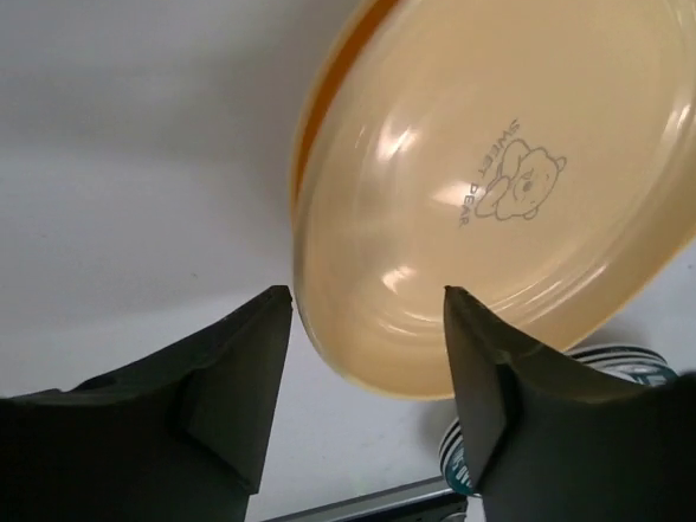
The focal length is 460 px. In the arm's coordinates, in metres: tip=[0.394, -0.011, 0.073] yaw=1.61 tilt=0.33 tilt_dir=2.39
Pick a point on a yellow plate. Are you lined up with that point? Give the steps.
Yellow plate: at (529, 122)
Spot straight below the gripper: (351, 253)
Offset right in the image: about 0.072 m
Offset up in the image: about 0.034 m
Image right, in the arm's axes = (cos(yaw), sin(yaw)) = (cos(1.61), sin(1.61)) = (-0.039, 0.999)
Image up, in the arm's axes = (-sin(yaw), cos(yaw)) = (-0.999, -0.039)
Move = offset right * image right + offset up * image up = 0.072 * (-0.039, 0.999) + 0.034 * (-0.999, -0.039) = (-0.037, 0.071) m
New position = tip + move = (0.394, -0.011) + (-0.037, 0.071) = (0.357, 0.060) m
Distance to move = sqrt((-0.037)^2 + 0.071^2) = 0.080 m
Lined up (within 0.02 m)? 0.080 >= 0.02, so no
